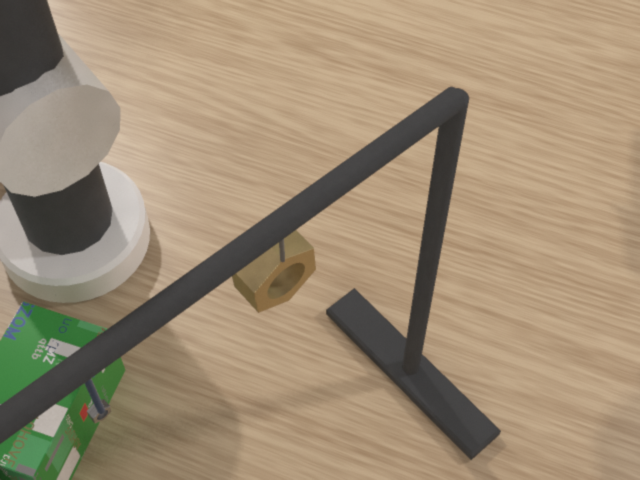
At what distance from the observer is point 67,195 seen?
0.745 meters

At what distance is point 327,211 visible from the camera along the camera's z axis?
0.868m

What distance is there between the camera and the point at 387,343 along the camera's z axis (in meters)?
0.787

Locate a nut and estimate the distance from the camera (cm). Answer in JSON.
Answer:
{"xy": [269, 267], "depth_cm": 50.3}

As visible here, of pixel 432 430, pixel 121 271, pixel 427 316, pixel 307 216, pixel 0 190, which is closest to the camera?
pixel 307 216

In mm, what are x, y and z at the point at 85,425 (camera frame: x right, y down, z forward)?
(-168, 133, 738)

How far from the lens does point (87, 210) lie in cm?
77.3

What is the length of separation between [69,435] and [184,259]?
18.7 centimetres

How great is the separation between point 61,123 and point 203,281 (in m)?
0.261

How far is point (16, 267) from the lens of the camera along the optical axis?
0.798 m

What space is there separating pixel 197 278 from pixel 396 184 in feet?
1.485

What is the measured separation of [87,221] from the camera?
0.783 meters

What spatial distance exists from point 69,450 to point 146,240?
0.626ft

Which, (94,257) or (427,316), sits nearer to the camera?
(427,316)

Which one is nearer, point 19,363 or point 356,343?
point 19,363

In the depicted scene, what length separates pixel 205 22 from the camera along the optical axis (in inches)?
38.79

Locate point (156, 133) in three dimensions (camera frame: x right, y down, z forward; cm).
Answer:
(-14.5, -9.5, 91.3)

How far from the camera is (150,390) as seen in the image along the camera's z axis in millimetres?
780
